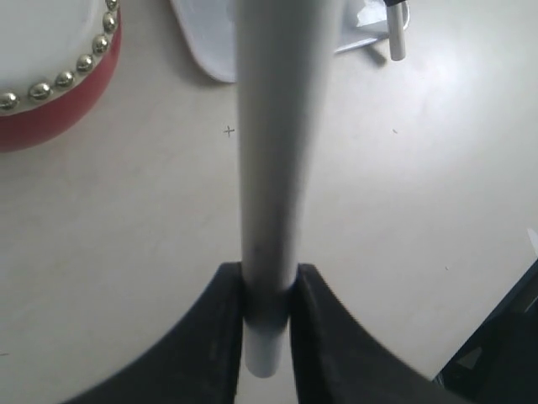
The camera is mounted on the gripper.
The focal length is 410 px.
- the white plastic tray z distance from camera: 13.0in.
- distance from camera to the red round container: 7.7in.
